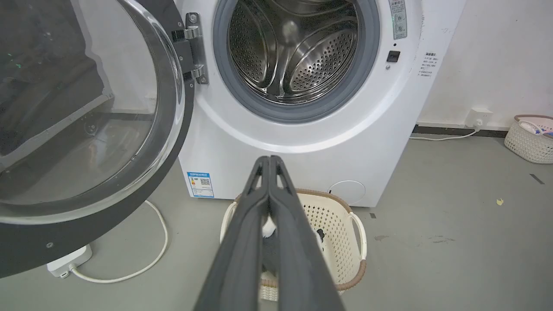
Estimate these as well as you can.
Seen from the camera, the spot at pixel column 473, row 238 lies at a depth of 627 millimeters.
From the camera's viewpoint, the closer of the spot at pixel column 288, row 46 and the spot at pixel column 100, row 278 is the spot at pixel column 100, row 278.
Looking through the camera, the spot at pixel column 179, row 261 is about 559 millimeters away.
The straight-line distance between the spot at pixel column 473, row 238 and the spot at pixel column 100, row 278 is 1073 millimeters.
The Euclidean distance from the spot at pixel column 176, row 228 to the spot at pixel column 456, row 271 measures 805 millimeters.
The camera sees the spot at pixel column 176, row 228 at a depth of 637 millimeters.
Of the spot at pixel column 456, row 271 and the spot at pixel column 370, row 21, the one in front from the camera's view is the spot at pixel column 370, row 21.
